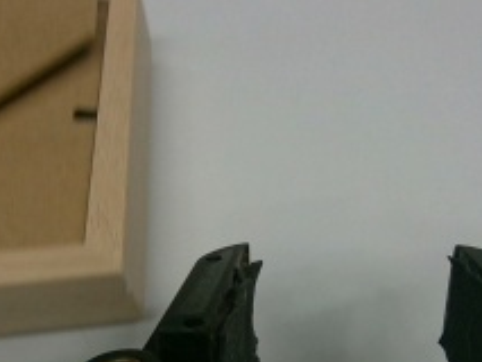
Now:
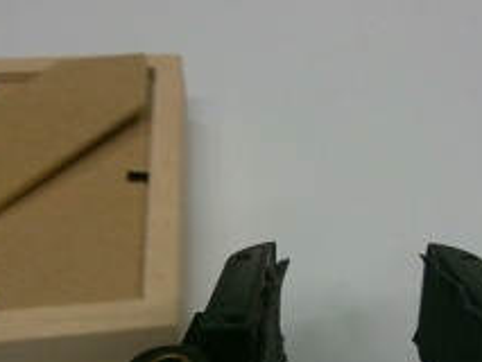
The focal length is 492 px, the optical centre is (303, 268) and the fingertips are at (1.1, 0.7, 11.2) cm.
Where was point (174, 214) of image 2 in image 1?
[123, 154]
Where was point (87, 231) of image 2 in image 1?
[26, 173]
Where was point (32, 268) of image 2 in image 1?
out of view
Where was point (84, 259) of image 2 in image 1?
[22, 202]
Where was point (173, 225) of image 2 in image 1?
[122, 165]
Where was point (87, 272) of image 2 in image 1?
[24, 217]
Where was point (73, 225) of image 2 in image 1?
[11, 166]
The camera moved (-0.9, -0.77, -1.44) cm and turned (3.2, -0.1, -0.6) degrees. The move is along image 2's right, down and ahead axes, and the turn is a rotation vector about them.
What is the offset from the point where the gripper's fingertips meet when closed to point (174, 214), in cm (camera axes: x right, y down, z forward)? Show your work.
In image 1: (123, 154)
Lens distortion: small
Corrected for the turn = (123, 154) rotated by (-3.2, 0.1, 0.6) degrees = (127, 181)
Parallax in x = 127 - 174 = -47 px
Pixels from centre = 127 - 303 = -176 px
Depth = (focal length * move right - pixels from centre * move ahead) / parallax = (492 * (-0.9) - (-176) * (-1.44)) / (-47) = (-442.8 - 253.44) / (-47) = -696.24 / (-47) = 14.8 cm
Right of the camera = (x - centre x) * depth / focal length = (174 - 303) * 14.8 / 492 = -3.9 cm
Down from the camera = (y - centre y) * depth / focal length = (214 - 268) * 14.8 / 492 = -1.6 cm
From the fingertips = (right, down, depth) - fingertips = (-3.9, -1.6, 14.8) - (1.1, 0.7, 11.2) = (-5.0, -2.3, 3.6) cm
Would the fingertips close on that exact spot? no
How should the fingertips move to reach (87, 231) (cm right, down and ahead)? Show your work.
In image 1: (26, 173)
Lens distortion: small
Corrected for the turn = (26, 173) rotated by (-3.2, 0.1, 0.6) degrees = (31, 198)
Parallax in x = 31 - 87 = -56 px
Pixels from centre = 31 - 303 = -272 px
Depth = (focal length * move right - pixels from centre * move ahead) / parallax = (492 * (-0.9) - (-272) * (-1.44)) / (-56) = (-442.8 - 391.68) / (-56) = -834.48 / (-56) = 14.9 cm
Right of the camera = (x - centre x) * depth / focal length = (87 - 303) * 14.9 / 492 = -6.5 cm
Down from the camera = (y - centre y) * depth / focal length = (231 - 268) * 14.9 / 492 = -1.1 cm
From the fingertips = (right, down, depth) - fingertips = (-6.5, -1.1, 14.9) - (1.1, 0.7, 11.2) = (-7.6, -1.8, 3.7) cm
Would the fingertips close on that exact spot? no
